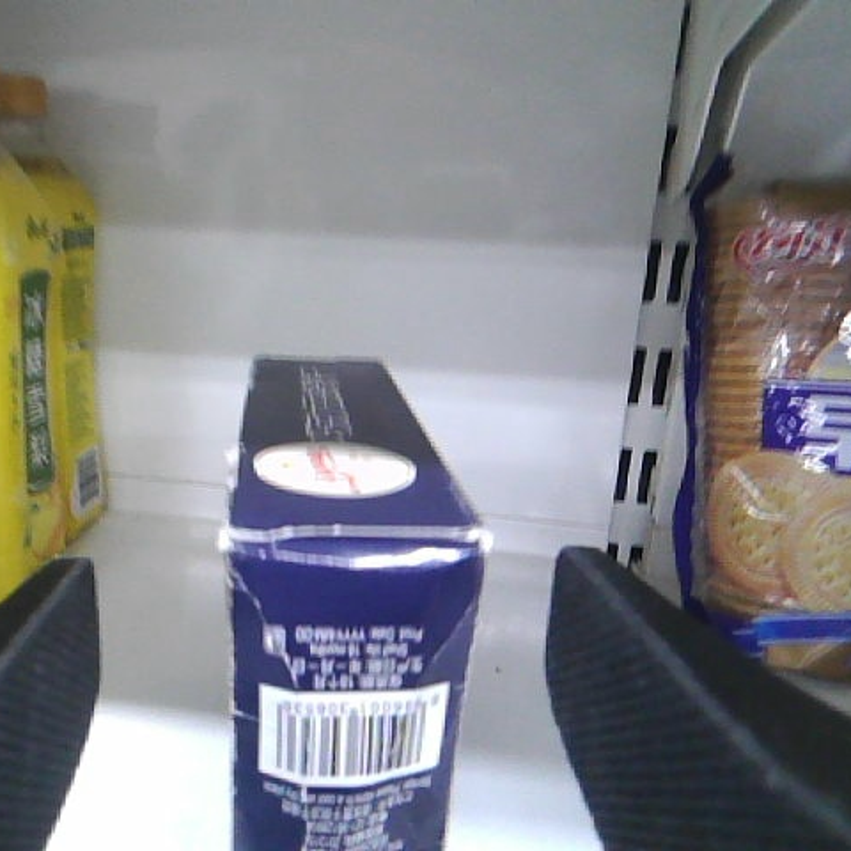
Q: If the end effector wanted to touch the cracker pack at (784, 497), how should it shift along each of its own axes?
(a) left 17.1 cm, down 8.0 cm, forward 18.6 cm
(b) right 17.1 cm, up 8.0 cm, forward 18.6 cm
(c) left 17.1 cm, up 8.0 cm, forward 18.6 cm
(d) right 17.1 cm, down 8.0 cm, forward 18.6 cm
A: d
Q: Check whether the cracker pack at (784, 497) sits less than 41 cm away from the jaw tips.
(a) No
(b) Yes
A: b
